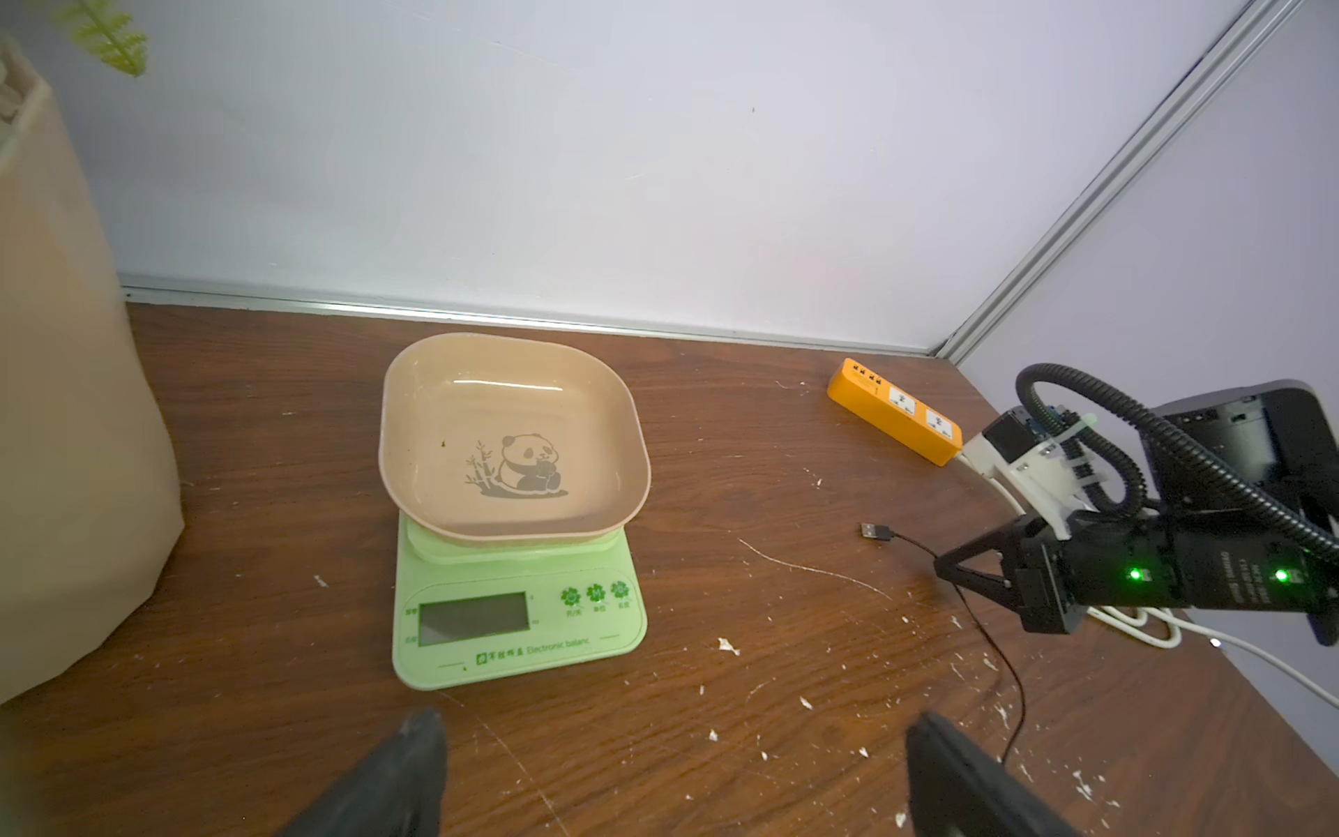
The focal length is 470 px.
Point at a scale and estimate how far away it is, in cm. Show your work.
Location: (517, 629)
Endpoints: (395, 600), (645, 612)
Size in the image = √((645 − 395)² + (612 − 600)²) = 250 px
Real size ≈ 13.2 cm
Distance from the camera = focal length × real size ÷ size in the image = 470 × 13.2 ÷ 250 = 24.8 cm
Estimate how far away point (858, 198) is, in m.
0.51
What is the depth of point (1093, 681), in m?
0.43
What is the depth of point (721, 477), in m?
0.41
